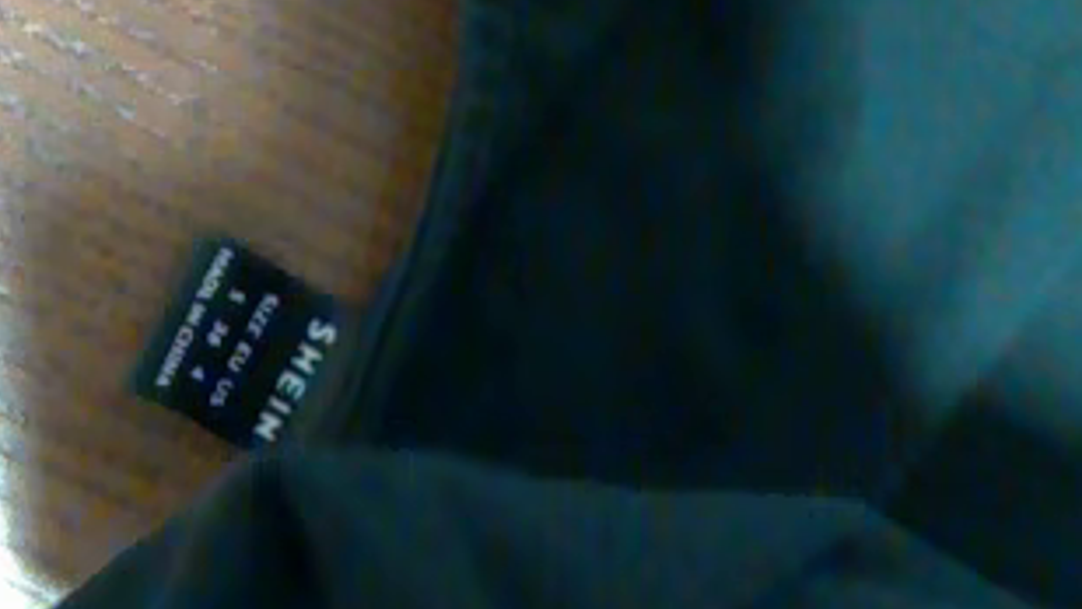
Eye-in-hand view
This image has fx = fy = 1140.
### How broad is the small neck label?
2 centimetres.

